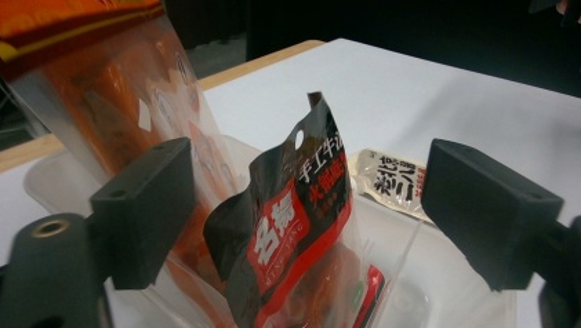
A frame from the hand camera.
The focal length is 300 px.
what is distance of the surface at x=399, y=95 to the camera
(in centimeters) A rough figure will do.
47 cm.
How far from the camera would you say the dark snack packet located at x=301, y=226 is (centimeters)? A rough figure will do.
13 cm.
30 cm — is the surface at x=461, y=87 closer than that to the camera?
No.
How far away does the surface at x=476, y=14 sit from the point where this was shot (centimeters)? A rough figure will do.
86 cm.
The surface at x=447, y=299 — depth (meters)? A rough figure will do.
0.21 m.
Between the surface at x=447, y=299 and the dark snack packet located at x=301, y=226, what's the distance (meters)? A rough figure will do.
0.15 m.
